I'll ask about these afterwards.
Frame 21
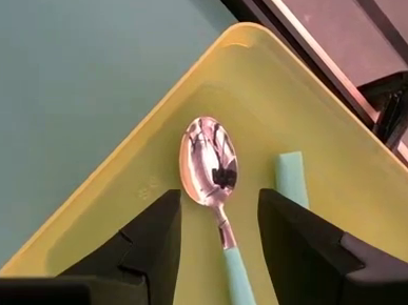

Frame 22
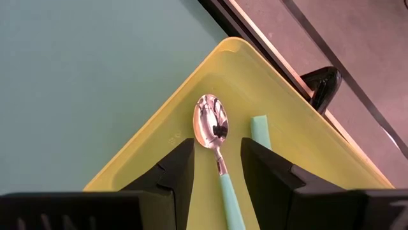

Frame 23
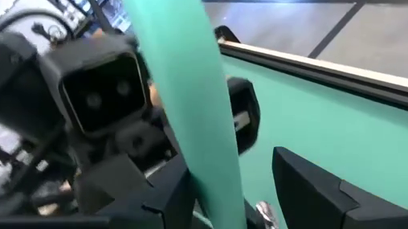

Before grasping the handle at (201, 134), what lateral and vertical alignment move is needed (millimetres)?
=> left by 15 mm, up by 26 mm
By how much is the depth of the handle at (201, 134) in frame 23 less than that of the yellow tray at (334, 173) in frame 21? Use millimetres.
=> 167 mm
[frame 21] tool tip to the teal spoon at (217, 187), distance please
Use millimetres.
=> 85 mm
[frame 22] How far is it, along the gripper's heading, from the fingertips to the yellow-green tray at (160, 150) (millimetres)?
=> 89 mm
